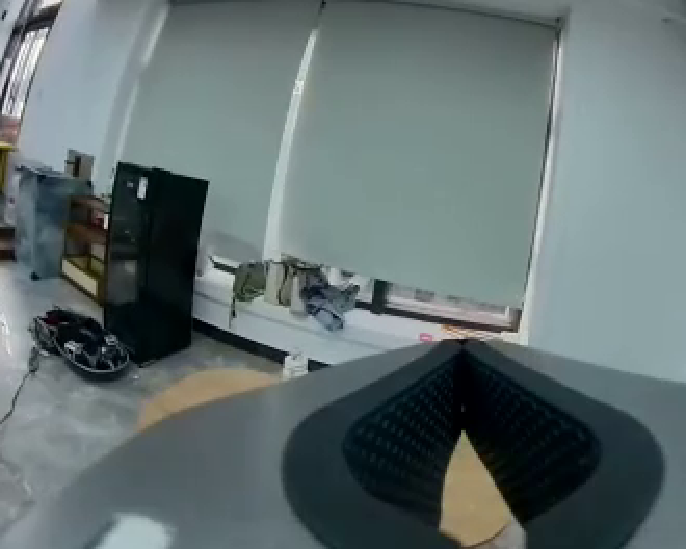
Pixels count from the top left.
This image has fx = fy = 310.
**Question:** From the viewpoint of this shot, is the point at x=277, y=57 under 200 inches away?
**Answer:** Yes

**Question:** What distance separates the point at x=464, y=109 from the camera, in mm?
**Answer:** Looks like 1664 millimeters.

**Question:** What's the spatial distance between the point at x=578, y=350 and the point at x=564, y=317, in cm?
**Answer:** That's roughly 24.2 centimeters.

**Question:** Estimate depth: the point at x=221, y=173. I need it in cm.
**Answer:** 239.8 centimeters or so.

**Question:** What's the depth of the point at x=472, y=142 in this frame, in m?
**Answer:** The depth is 1.687 meters.

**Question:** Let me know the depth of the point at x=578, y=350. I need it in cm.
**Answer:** Maybe 153.1 centimeters.

